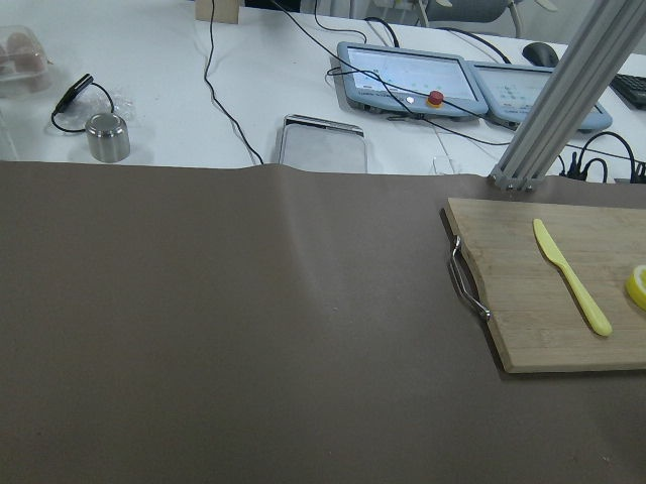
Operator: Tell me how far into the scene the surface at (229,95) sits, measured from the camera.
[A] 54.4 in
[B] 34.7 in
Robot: [B] 34.7 in
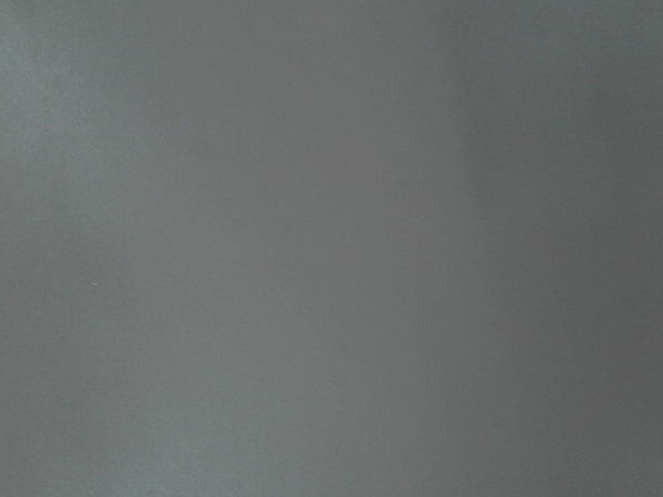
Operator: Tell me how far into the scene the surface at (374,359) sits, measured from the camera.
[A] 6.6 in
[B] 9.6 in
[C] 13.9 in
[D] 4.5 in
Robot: [C] 13.9 in
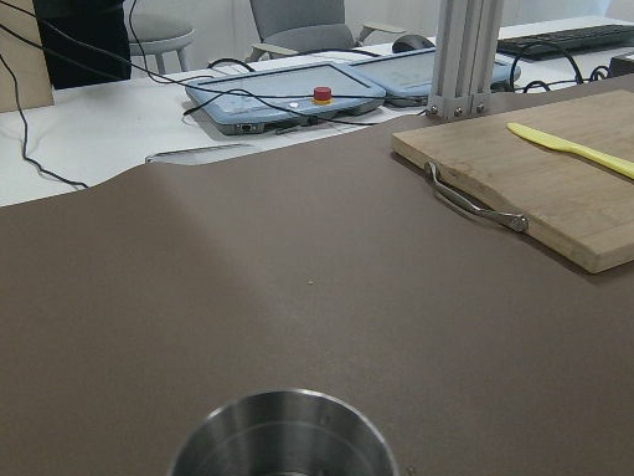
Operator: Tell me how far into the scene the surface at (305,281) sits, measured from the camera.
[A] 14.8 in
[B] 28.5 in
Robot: [A] 14.8 in
